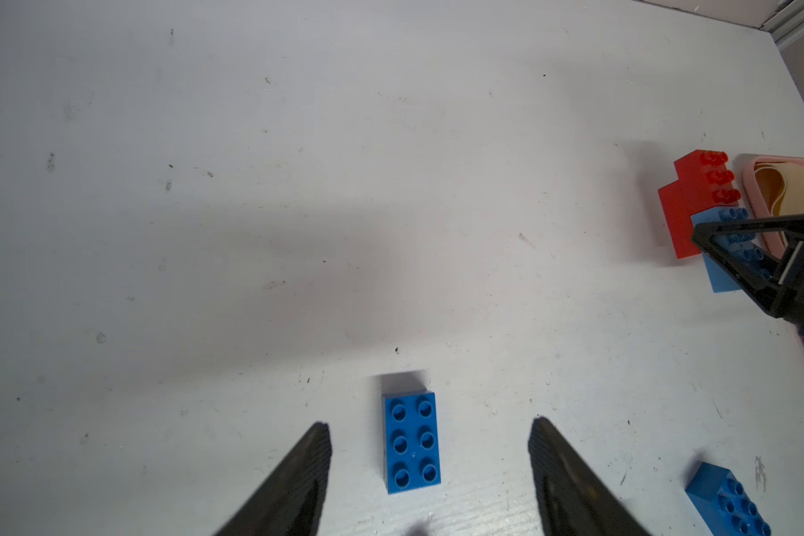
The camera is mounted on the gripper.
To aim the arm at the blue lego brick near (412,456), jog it 9 mm left and 87 mm down.
